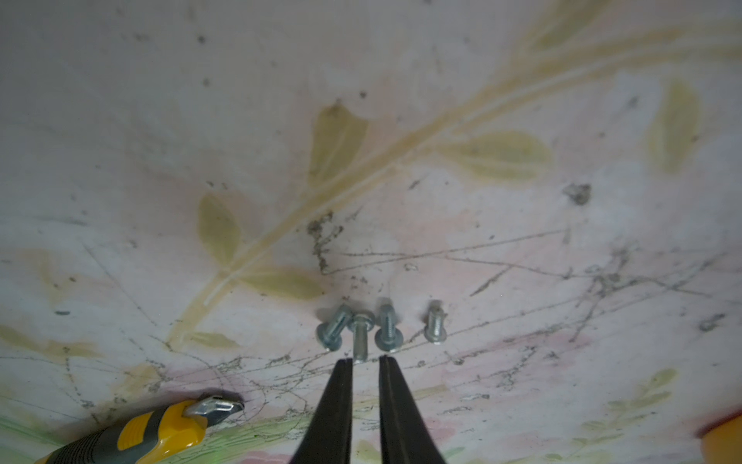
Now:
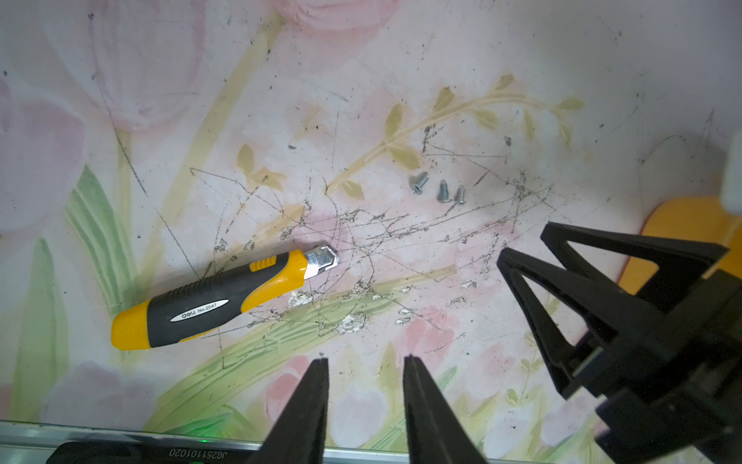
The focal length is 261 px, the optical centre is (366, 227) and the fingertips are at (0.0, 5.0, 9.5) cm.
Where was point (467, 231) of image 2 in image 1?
[462, 352]
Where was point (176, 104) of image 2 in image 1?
out of view
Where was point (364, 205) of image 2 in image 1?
[245, 352]
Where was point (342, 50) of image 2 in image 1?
out of view
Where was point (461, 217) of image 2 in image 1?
[447, 339]
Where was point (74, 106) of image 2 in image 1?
out of view
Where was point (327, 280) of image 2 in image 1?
[245, 412]
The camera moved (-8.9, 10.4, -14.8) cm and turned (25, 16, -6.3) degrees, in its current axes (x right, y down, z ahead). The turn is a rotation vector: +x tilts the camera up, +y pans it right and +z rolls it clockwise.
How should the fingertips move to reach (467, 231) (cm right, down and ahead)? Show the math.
Same point in image 1: (462, 352)
Lens distortion: small
Corrected for the turn = (462, 352) rotated by (-25, -16, 6.3) degrees = (380, 537)
Parallax in y = 537 − 231 = 306 px
Pixels from centre = 537 − 227 = 310 px
Depth = (focal length × move down − pixels from centre × move ahead) ÷ parallax = (261 × 10.4 − 310 × (-14.8)) ÷ 306 = (2714.4 − (-4588)) ÷ 306 = 7302.4 ÷ 306 = 23.9 cm
Right of the camera = (x − centre x) × depth ÷ focal length = (467 − 366) × 23.9 ÷ 261 = 9.2 cm
Down from the camera = (y − centre y) × depth ÷ focal length = (231 − 227) × 23.9 ÷ 261 = 0.4 cm
Offset = (right, down, depth) − fingertips = (9.2, 0.4, 23.9) − (0.0, 5.0, 9.5) = (9.2, -4.6, 14.4) cm
Is that point where the fingertips would close? no
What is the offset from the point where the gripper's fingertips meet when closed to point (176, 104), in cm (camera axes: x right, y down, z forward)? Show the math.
Same point in image 1: out of view, so can't triangulate
Depth ≈ 17.2 cm
Right of the camera ≈ -12.6 cm
Down from the camera ≈ -7.6 cm
Offset = (right, down, depth) − fingertips = (-12.6, -7.6, 17.2) − (0.0, 5.0, 9.5) = (-12.6, -12.6, 7.7) cm
Is that point where the fingertips would close? no
